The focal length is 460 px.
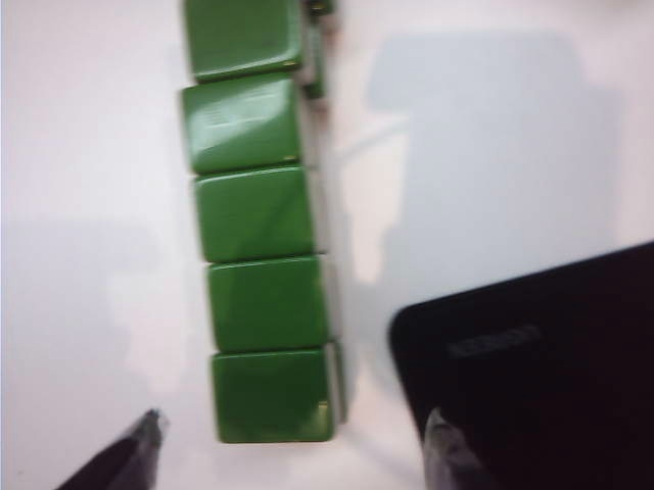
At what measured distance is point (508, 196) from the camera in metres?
0.195

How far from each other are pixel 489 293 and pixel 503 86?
0.286ft

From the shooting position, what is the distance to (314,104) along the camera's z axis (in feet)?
0.643

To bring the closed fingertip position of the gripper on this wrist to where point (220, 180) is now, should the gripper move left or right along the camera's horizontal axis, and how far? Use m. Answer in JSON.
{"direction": "left", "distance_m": 0.033}

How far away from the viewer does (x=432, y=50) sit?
0.200 m

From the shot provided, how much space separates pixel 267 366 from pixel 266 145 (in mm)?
80

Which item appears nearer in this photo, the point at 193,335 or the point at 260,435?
the point at 260,435

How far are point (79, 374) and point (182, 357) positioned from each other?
0.180 feet

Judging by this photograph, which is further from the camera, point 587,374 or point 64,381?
point 64,381

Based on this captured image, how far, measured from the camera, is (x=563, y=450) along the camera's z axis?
187 mm

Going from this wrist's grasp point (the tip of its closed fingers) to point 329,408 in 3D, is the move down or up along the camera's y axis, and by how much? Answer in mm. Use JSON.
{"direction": "down", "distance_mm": 19}

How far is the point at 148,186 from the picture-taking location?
223 millimetres

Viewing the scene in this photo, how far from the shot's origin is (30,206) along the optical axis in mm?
234

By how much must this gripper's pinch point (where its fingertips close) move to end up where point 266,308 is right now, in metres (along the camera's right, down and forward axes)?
(-0.016, -0.015, 0.072)

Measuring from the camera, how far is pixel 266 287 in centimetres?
16.6

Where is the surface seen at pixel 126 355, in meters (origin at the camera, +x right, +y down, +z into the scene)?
(-0.101, 0.053, 0.224)

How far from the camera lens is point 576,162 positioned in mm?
190

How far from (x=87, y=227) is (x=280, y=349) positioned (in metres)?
0.128

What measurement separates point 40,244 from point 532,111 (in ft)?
0.783

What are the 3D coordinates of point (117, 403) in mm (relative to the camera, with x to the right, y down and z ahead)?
(-105, 76, 225)

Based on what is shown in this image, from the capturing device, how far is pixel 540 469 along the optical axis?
0.189 meters

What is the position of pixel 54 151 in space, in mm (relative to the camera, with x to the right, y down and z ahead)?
(-139, -47, 231)

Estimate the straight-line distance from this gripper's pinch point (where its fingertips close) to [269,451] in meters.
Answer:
0.131

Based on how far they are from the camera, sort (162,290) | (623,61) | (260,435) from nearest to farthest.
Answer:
(260,435)
(623,61)
(162,290)

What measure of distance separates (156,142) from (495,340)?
0.583 ft

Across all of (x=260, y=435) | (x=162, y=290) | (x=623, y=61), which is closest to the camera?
(x=260, y=435)

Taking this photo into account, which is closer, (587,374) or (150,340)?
(587,374)
